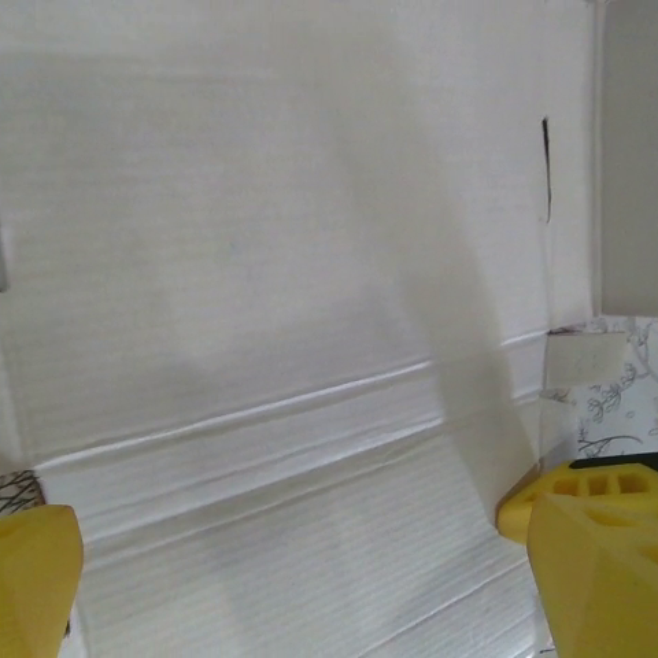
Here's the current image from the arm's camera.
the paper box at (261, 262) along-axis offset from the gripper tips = 8 centimeters
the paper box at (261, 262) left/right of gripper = left
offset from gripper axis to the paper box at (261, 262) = left 1 centimeter, up 2 centimeters
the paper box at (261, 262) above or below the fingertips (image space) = above
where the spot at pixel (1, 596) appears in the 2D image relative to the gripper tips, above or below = below
